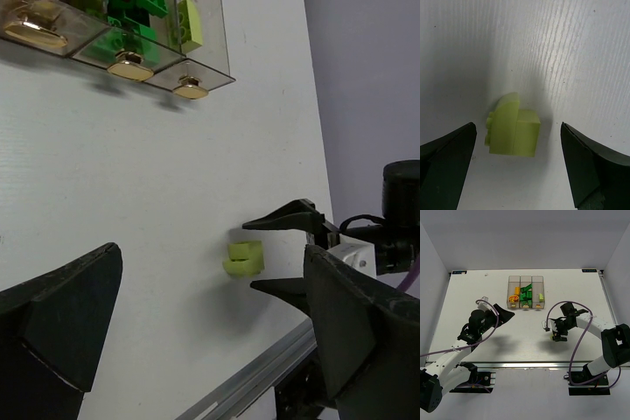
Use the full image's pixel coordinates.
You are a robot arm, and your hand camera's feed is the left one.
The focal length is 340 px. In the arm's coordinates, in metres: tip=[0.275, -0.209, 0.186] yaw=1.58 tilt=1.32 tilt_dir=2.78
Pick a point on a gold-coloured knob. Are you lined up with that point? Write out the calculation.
Gold-coloured knob: at (131, 66)
Where the gripper would land if it went straight down: (24, 269)
Offset right in the image ≈ 0.041 m
Offset up in the image ≈ 0.171 m
Image right, in the arm's axes = (cos(yaw), sin(yaw)) = (cos(1.58), sin(1.58)) = (-0.009, 1.000)
Image up, in the arm's axes = (-sin(yaw), cos(yaw)) = (-1.000, -0.009)
Move = offset right × image right + offset up × image up = 0.041 × (-0.009, 1.000) + 0.171 × (-1.000, -0.009) = (-0.171, 0.039) m
Goal = tip + move = (0.275, -0.209) + (-0.171, 0.039) = (0.104, -0.170) m
Distance to move = √((-0.171)² + 0.039²) = 0.175 m
Lined up (within 0.02 m)? 0.175 ≥ 0.02, so no
